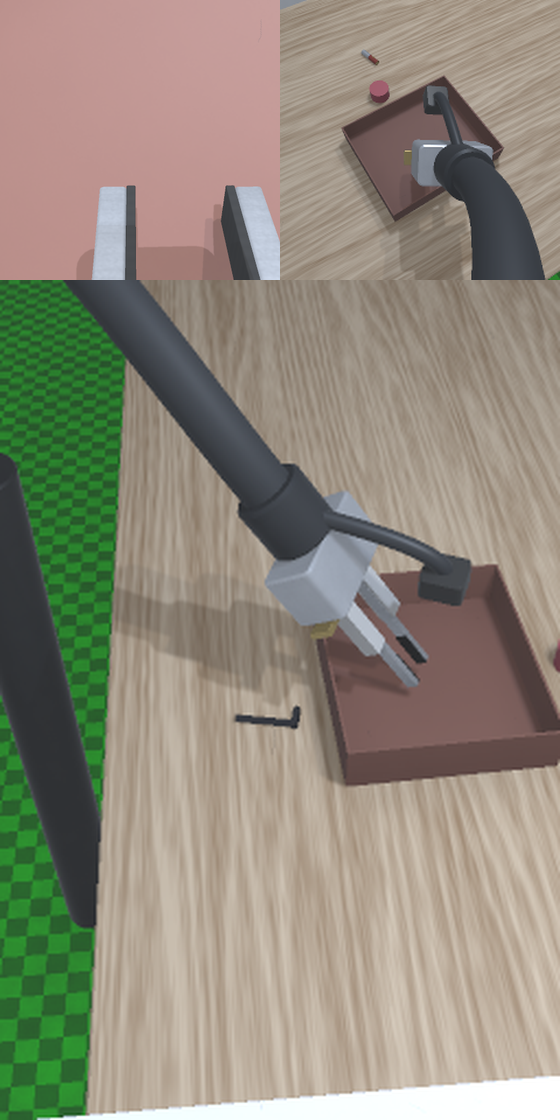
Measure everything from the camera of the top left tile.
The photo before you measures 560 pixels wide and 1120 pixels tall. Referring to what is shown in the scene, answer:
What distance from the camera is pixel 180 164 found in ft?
0.40

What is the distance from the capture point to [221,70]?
4.74 inches

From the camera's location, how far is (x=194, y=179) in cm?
12.1

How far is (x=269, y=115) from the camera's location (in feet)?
0.39

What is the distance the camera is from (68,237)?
127 millimetres

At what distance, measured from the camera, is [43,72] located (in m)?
0.13

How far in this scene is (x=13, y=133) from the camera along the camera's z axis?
12.9 centimetres
